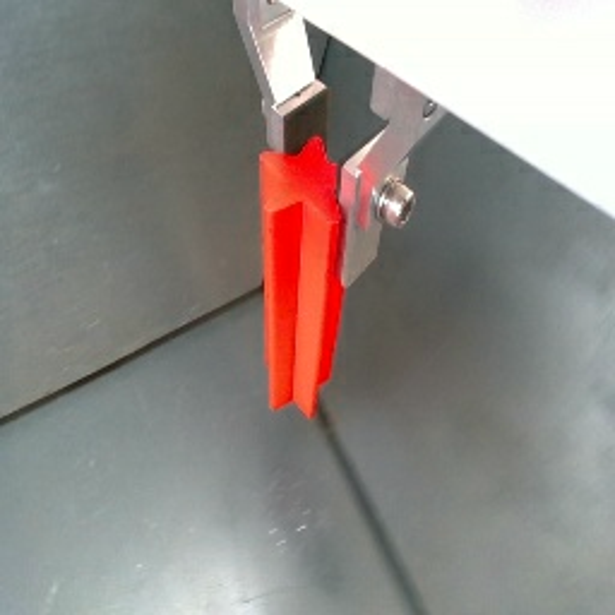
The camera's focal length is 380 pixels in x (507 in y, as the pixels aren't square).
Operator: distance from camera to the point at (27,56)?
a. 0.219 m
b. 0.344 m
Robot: a.
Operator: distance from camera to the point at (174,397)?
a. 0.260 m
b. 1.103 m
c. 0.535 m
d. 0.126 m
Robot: a.
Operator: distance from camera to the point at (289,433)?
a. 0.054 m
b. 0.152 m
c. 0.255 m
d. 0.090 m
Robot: c.
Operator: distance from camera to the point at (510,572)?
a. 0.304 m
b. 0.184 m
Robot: b.
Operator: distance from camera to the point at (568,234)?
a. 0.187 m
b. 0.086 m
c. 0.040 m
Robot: a.
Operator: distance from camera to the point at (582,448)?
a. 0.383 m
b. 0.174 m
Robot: b.
